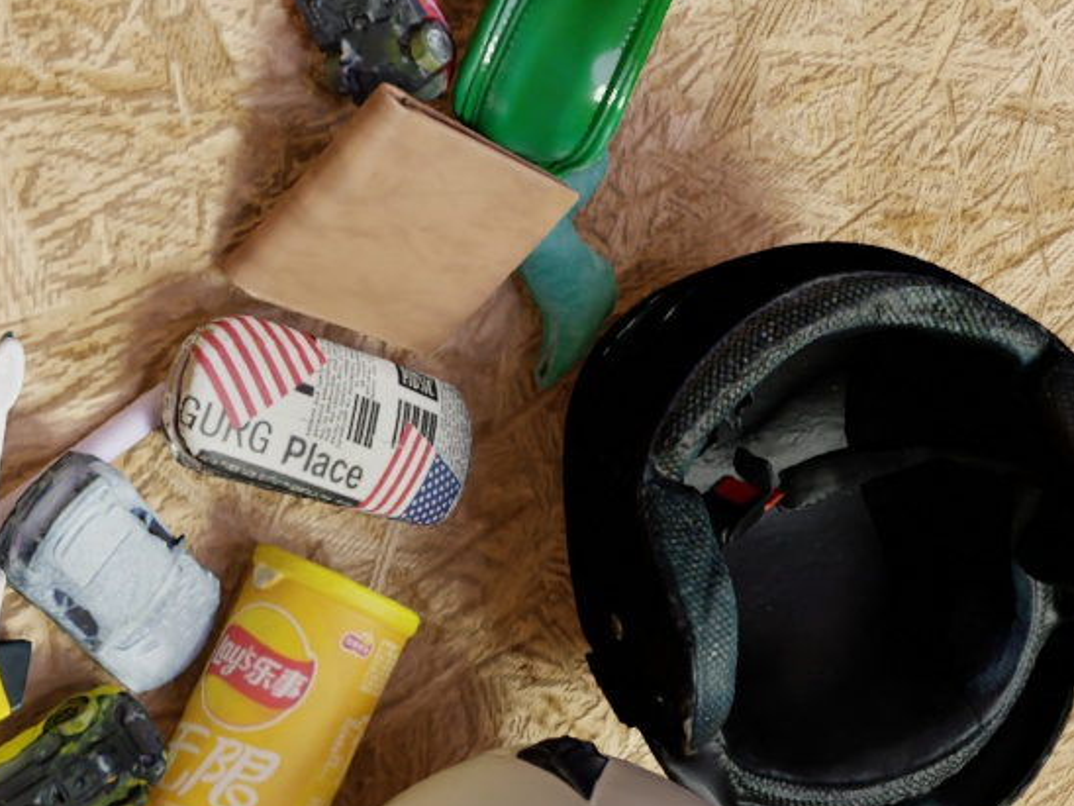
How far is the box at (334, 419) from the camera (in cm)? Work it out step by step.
Edges: (166, 380), (469, 460)
True size ~ 12.6 cm
Size in pixels = sqrt((469 - 166)**2 + (460 - 380)**2) = 313 px
Focal length ~ 1800 px
Depth = focal length * true size / size in pixels = 1800 * 12.6 / 313 = 72.5 cm
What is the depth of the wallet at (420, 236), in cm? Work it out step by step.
Edges: (224, 272), (574, 194)
True size ~ 14.3 cm
Size in pixels = sqrt((574 - 224)**2 + (272 - 194)**2) = 359 px
Depth = focal length * true size / size in pixels = 1800 * 14.3 / 359 = 71.7 cm
